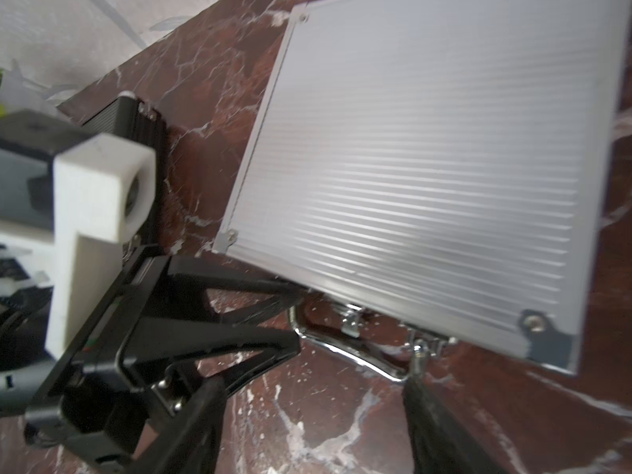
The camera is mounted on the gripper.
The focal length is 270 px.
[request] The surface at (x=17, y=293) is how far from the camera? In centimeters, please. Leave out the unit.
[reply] 11.8
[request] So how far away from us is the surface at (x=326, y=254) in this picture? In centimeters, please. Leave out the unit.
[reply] 15.9
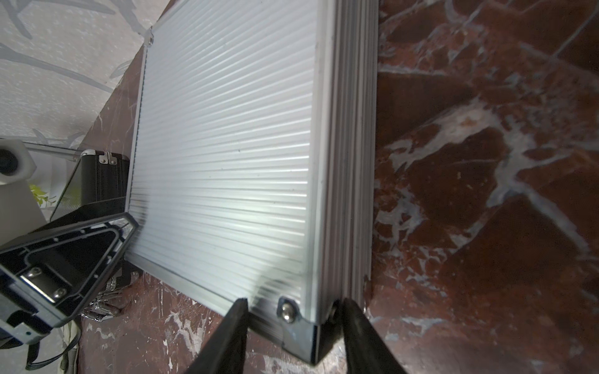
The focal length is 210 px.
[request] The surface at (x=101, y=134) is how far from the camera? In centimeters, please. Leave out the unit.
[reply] 50.5
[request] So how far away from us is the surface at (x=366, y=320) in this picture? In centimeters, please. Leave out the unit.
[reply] 7.7
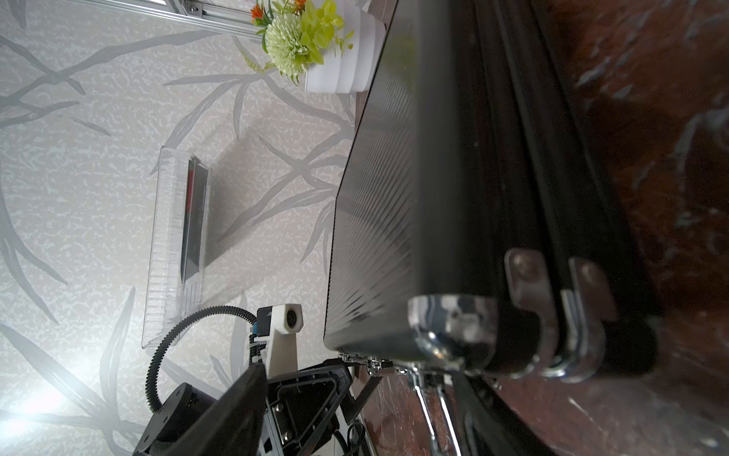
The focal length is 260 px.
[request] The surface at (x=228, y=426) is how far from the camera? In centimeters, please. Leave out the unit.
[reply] 6.8
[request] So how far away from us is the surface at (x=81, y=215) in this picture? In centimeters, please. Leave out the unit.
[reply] 53.7
